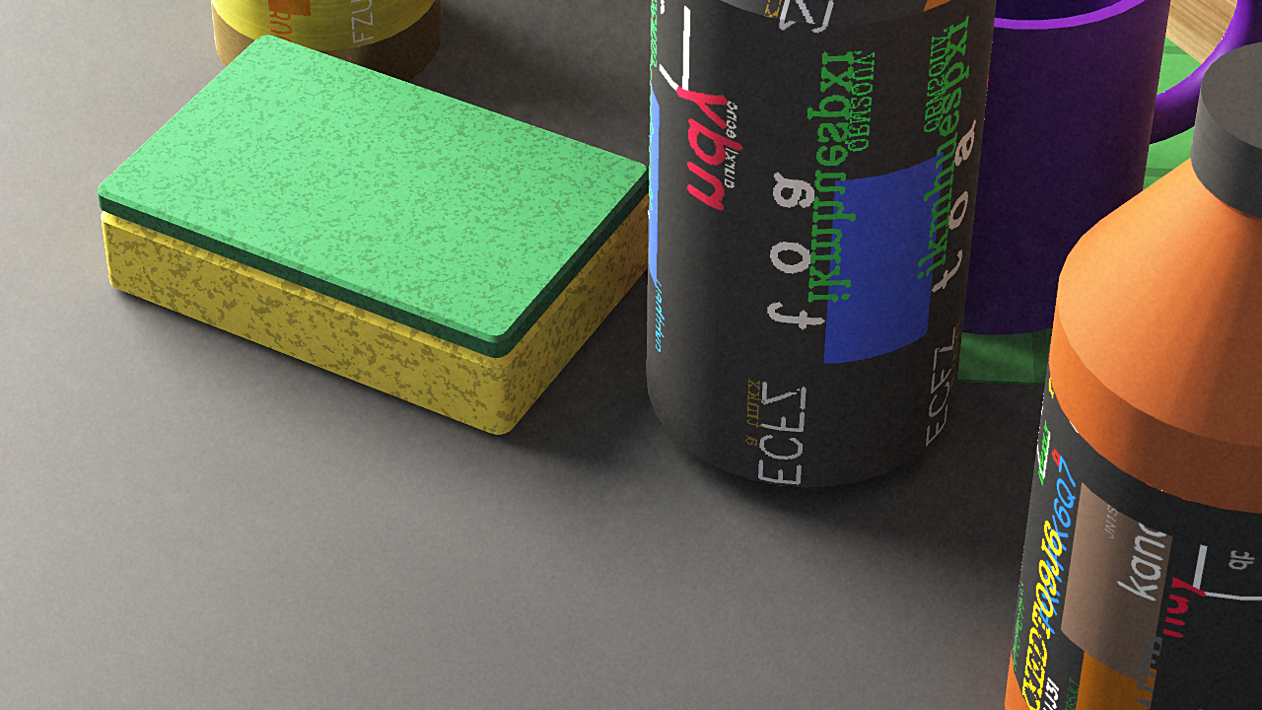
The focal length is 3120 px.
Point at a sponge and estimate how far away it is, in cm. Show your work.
Pixel: (379, 231)
Endpoints: (150, 137), (607, 314)
Apparent size = sqrt((607 - 150)**2 + (314 - 137)**2) = 490 px
Actual size ~ 10.4 cm
Depth = focal length * actual size / apparent size = 3120 * 10.4 / 490 = 66.2 cm
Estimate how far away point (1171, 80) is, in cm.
72.8
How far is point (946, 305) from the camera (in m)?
0.604
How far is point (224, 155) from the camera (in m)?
0.661
